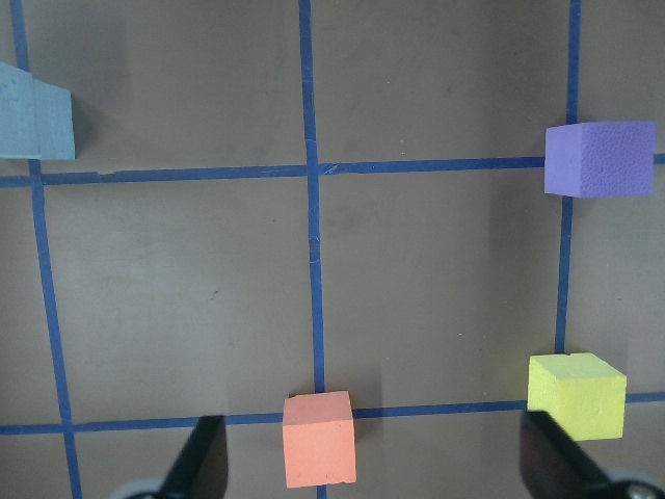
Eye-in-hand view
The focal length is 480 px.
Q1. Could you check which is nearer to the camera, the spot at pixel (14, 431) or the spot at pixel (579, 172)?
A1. the spot at pixel (579, 172)

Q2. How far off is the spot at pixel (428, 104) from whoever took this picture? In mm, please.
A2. 429 mm

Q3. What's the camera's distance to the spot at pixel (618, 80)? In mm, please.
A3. 432 mm

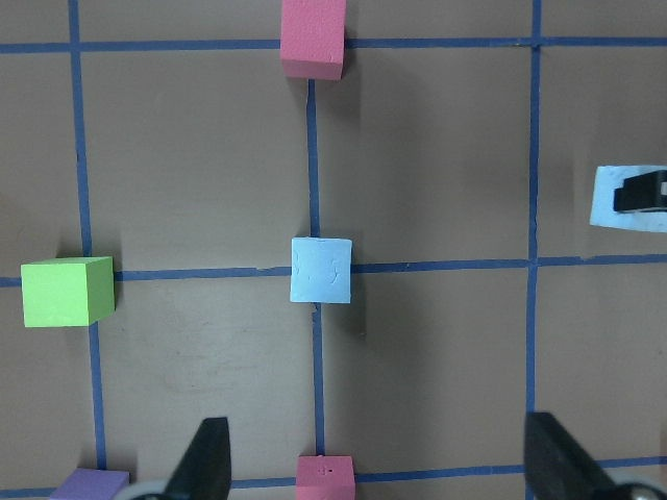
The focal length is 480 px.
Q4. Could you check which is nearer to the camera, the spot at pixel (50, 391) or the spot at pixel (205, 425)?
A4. the spot at pixel (205, 425)

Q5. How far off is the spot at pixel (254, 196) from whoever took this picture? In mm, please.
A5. 515 mm

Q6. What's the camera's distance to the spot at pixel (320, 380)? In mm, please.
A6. 534 mm

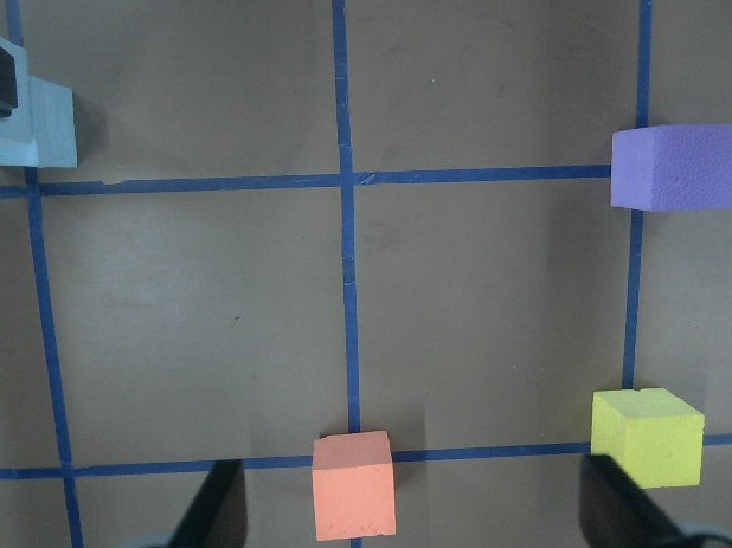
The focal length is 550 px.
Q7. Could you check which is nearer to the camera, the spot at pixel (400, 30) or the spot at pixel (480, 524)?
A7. the spot at pixel (400, 30)

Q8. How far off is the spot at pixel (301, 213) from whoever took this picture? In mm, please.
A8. 438 mm

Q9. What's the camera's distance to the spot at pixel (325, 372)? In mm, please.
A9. 463 mm

